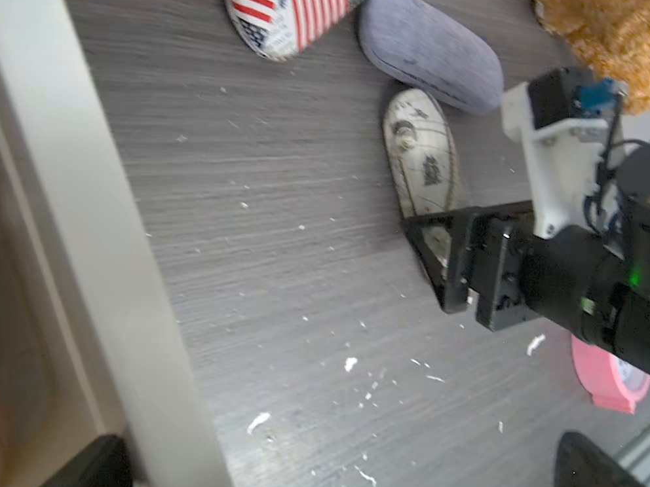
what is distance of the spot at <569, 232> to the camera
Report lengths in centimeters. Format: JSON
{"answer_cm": 25.5}

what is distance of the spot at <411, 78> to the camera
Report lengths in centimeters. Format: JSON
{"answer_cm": 35.3}

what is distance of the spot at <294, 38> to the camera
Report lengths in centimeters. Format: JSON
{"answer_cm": 28.3}

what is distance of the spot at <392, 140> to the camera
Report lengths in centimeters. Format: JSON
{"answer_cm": 34.2}

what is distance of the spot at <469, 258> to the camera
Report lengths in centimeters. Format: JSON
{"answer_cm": 27.7}

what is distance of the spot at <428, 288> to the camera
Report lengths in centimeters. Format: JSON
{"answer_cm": 37.3}

